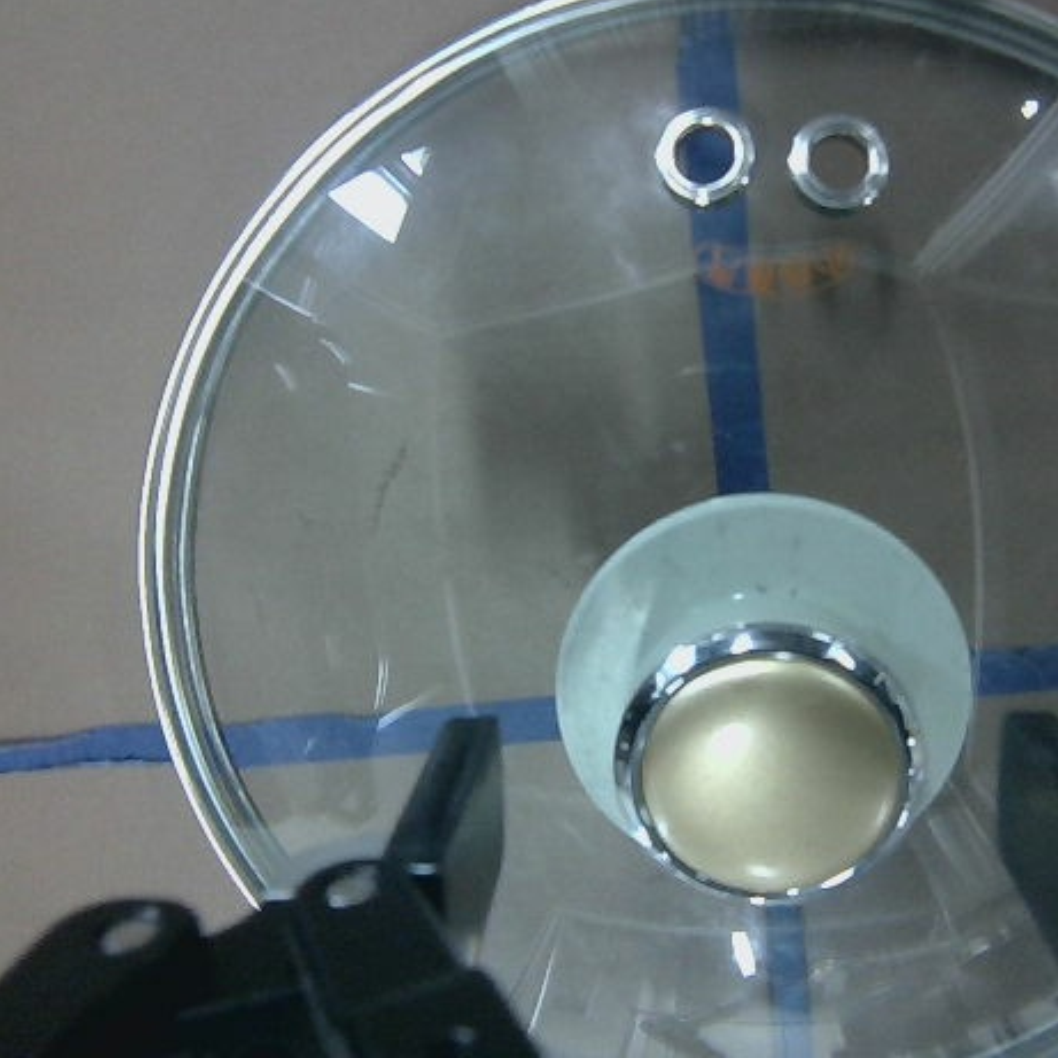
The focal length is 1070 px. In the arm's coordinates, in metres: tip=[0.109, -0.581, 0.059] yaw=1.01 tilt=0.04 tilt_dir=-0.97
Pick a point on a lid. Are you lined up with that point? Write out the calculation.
Lid: pixel (852, 242)
Where the gripper would land: (752, 764)
Error right in the picture ≈ 0.020 m
Error up in the picture ≈ 0.075 m
Picture right, in the arm's axes = (cos(yaw), sin(yaw)) = (cos(1.01), sin(1.01)) = (0.532, 0.847)
Picture up, in the arm's axes = (-sin(yaw), cos(yaw)) = (-0.847, 0.532)
Move = error right × picture right + error up × picture up = 0.020 × (0.532, 0.847) + 0.075 × (-0.847, 0.532) = (-0.053, 0.057) m
Target = tip + move = (0.109, -0.581) + (-0.053, 0.057) = (0.056, -0.524) m
Length of the move = √((-0.053)² + 0.057²) = 0.078 m
Lined up (within 0.02 m)? 0.078 ≥ 0.02, so no
